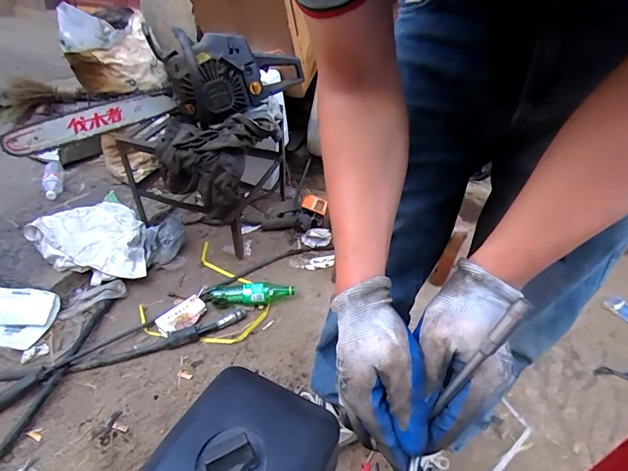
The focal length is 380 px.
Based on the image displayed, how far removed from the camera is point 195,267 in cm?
118.1

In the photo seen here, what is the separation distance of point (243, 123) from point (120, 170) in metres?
0.677

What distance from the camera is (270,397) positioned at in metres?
0.255

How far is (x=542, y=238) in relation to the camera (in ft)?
1.038

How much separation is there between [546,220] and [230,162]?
776 millimetres

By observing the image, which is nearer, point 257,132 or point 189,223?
point 257,132

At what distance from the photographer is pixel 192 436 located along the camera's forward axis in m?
0.226

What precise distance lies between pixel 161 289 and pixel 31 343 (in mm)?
359

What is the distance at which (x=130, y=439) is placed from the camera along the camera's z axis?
0.790 m

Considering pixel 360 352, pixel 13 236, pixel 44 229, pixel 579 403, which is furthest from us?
pixel 13 236

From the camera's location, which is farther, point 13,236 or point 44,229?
point 13,236

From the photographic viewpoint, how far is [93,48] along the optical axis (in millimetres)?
1170

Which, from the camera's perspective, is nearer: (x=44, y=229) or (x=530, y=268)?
(x=530, y=268)

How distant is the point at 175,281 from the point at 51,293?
33.8 centimetres

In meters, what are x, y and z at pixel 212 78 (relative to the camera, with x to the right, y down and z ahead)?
(-0.268, -0.411, 0.986)

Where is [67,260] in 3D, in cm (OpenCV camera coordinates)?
(-72.7, 7.3, 108.3)

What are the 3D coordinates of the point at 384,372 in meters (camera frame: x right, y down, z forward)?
(0.053, 0.104, 0.286)

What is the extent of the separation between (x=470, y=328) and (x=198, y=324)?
851 millimetres

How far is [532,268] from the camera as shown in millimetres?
319

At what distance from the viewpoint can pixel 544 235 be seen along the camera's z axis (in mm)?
316

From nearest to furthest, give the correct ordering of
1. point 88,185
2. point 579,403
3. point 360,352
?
point 360,352 < point 579,403 < point 88,185

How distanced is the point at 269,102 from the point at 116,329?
77.6 centimetres

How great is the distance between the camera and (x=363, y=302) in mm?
318
